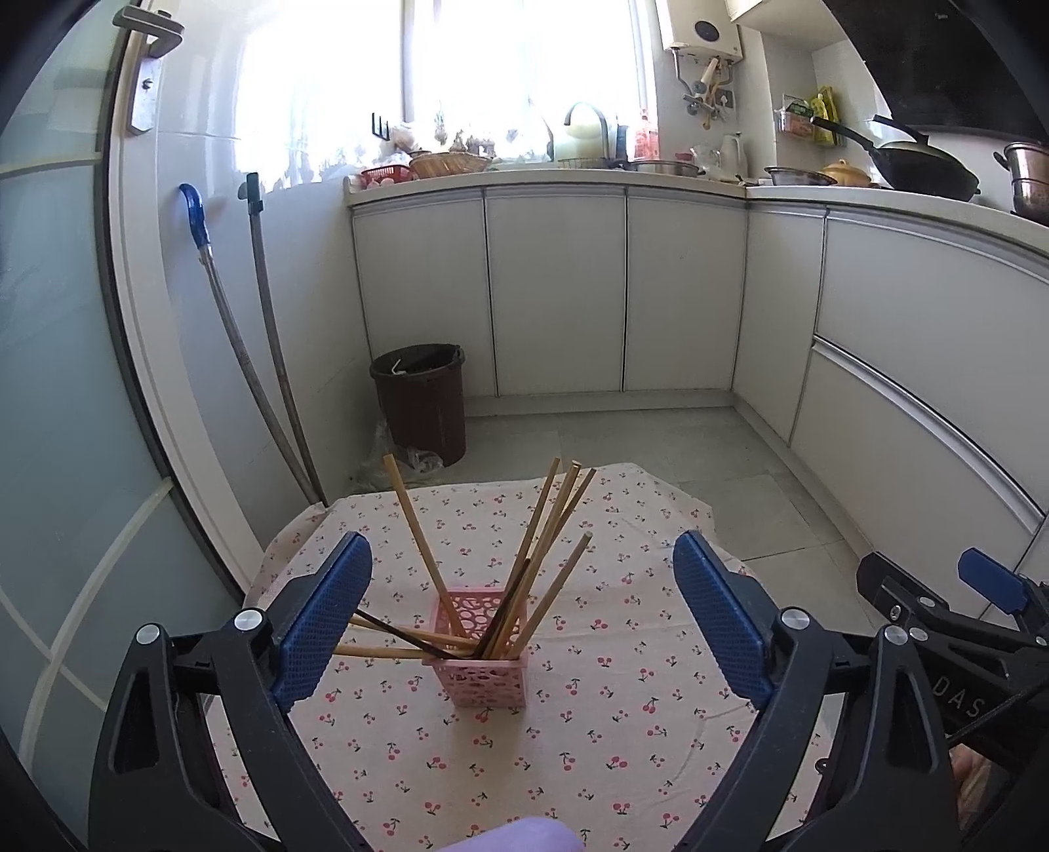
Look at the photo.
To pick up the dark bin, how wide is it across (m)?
0.224m
